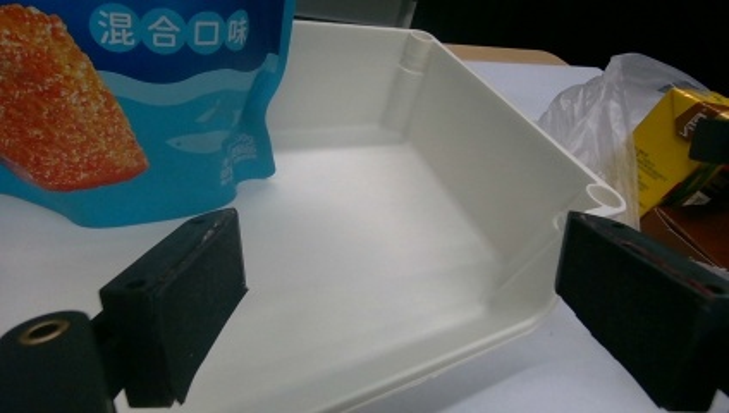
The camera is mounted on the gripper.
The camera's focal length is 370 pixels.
Q: The point at (x=79, y=121) — depth?
A: 147 millimetres.
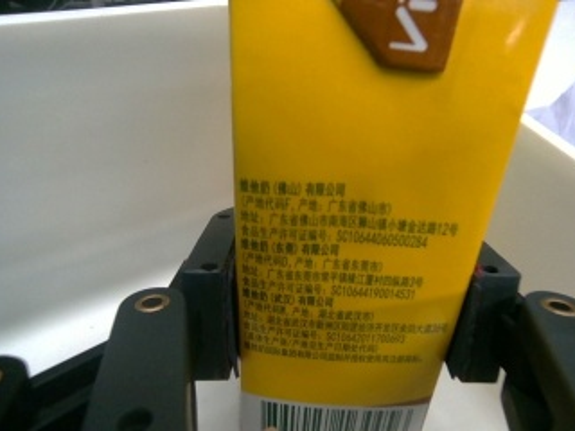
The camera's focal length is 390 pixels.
Q: The point at (x=47, y=239) — depth?
A: 131 millimetres.
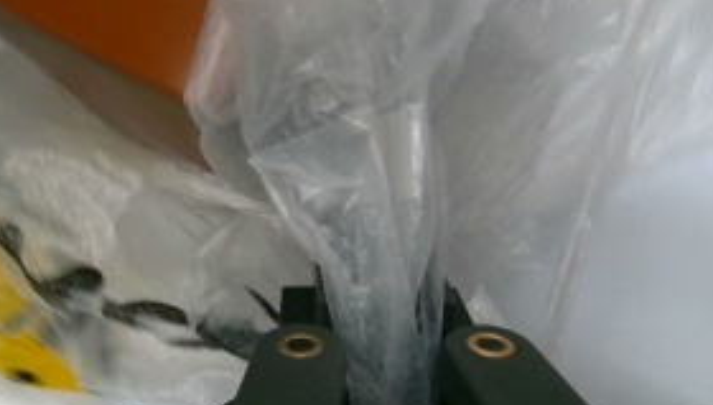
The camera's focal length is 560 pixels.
Q: The point at (x=609, y=77) — depth?
A: 117 millimetres.
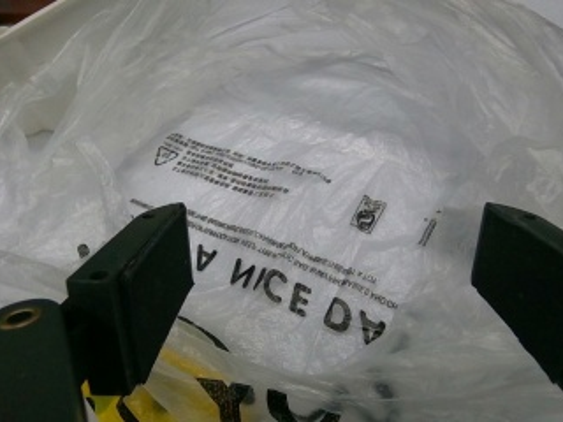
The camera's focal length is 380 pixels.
Q: The point at (x=157, y=280) — depth?
A: 82 millimetres.
